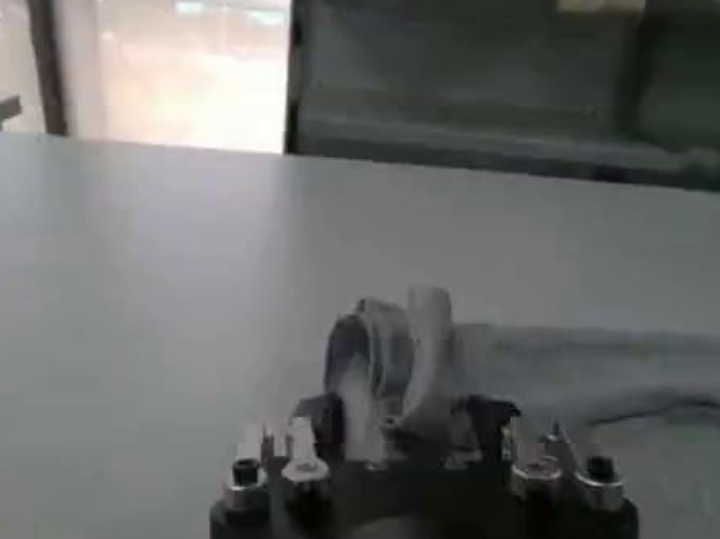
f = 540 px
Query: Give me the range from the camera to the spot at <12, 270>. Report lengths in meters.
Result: 0.31 m
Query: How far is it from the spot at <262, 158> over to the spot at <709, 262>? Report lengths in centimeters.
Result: 43 cm
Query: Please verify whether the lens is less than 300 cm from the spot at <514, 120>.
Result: Yes
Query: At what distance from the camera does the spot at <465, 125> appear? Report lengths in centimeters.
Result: 122 cm
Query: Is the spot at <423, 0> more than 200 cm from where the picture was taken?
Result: No
